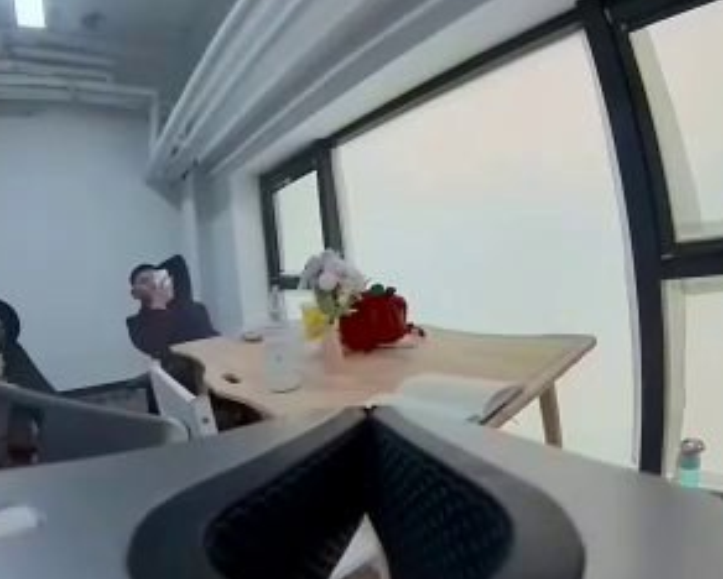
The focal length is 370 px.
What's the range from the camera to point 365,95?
156.5 centimetres
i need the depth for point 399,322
115.1 centimetres
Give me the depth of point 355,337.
111.6 centimetres
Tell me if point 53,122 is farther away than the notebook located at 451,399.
yep
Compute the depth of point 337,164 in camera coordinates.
215.9 centimetres
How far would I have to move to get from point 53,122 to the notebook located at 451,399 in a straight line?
380.8 centimetres
